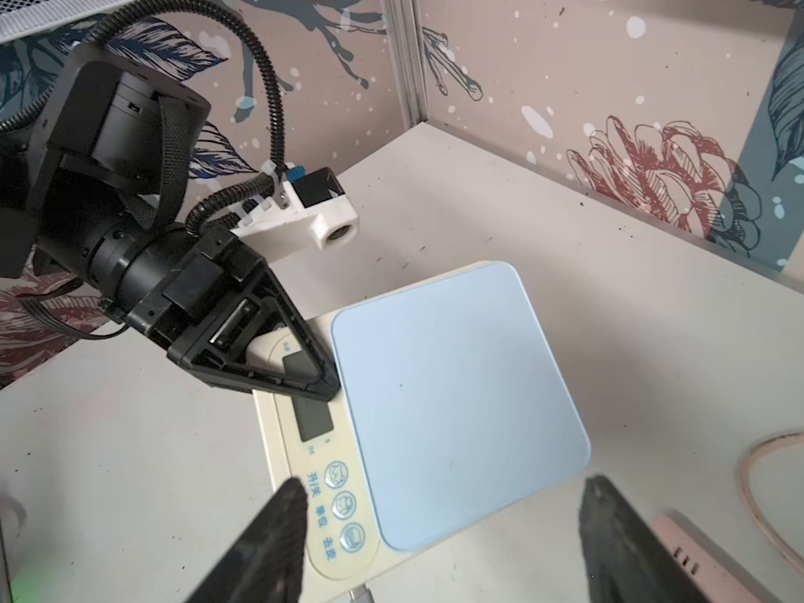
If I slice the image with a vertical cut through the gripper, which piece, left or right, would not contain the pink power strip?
left

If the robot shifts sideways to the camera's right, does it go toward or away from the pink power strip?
toward

